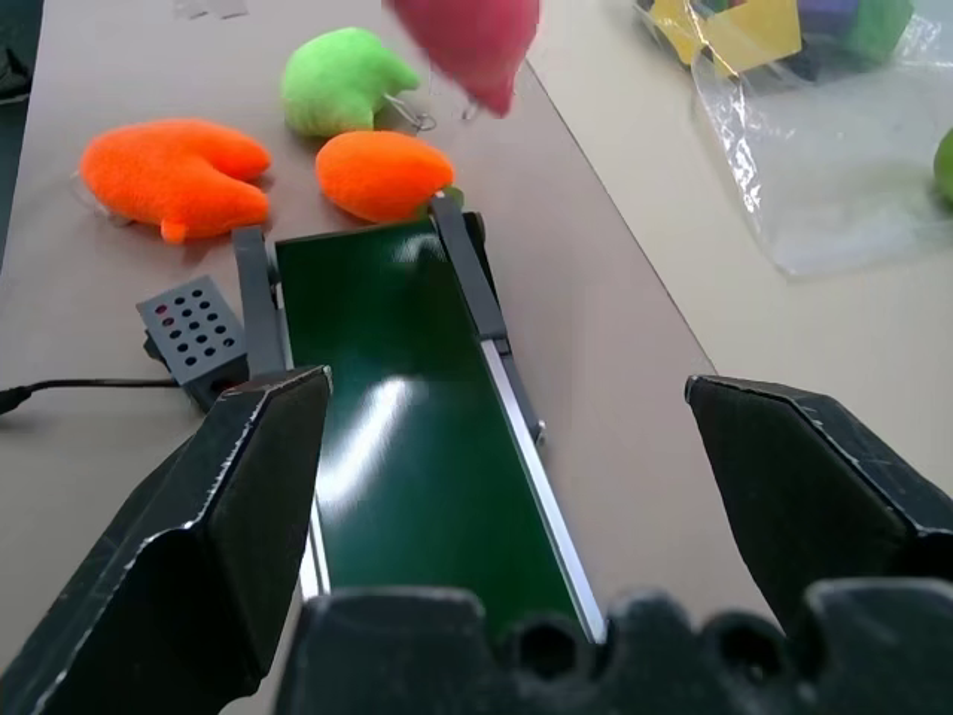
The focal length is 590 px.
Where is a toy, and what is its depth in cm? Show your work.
Location: (173, 175)
Opposite edges: (85, 181), (243, 181)
Apparent size = 243 - 85 = 158 px
Actual size ≈ 8.4 cm
Distance from the camera = focal length * actual size / apparent size = 590 * 8.4 / 158 = 31.4 cm
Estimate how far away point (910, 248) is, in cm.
37.8
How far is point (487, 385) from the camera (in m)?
0.241
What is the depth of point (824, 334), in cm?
33.9
